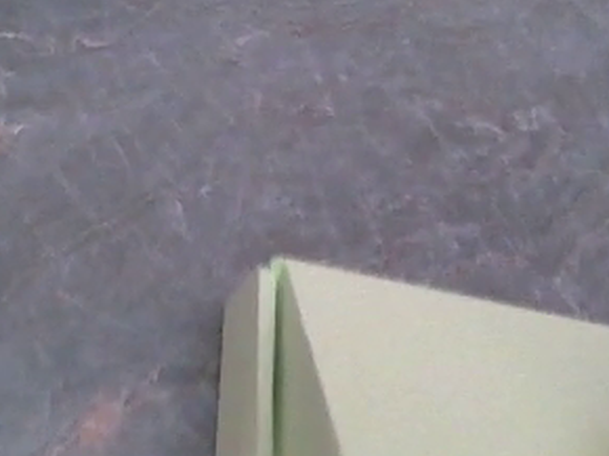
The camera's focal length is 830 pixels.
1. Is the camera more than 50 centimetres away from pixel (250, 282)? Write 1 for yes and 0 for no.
0
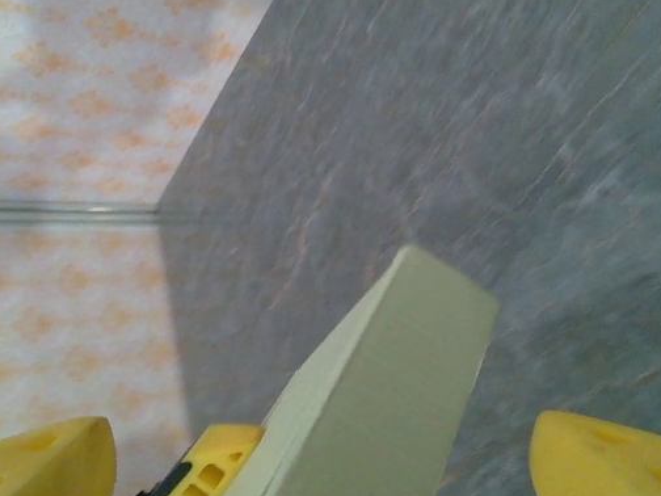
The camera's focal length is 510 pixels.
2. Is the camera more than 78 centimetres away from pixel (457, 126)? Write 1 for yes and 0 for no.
0
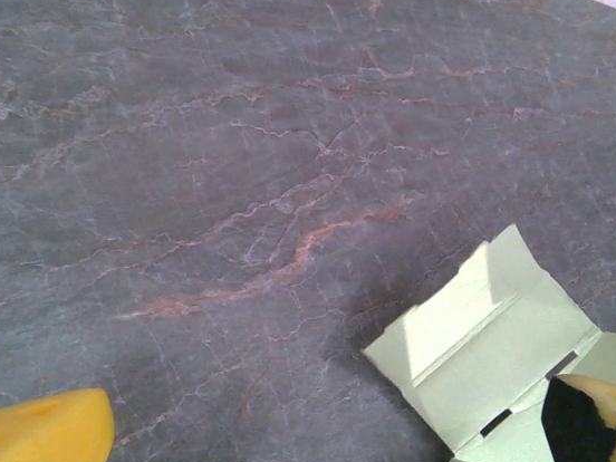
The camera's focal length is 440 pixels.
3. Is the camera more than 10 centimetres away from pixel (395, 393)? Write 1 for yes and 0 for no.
1
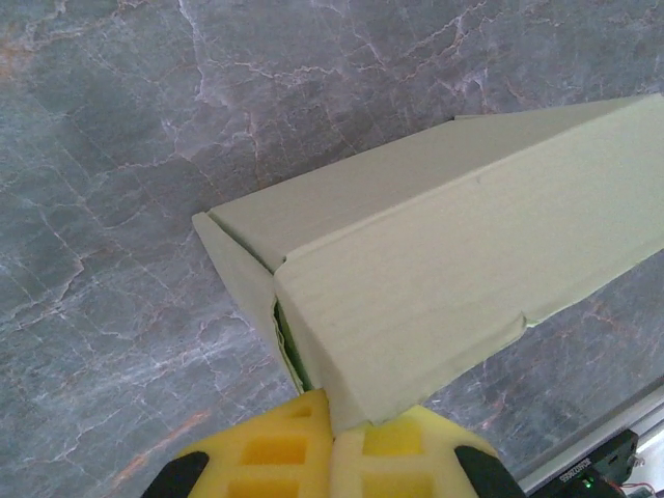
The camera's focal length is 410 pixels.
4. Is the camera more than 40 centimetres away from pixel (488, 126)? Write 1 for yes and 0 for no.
0
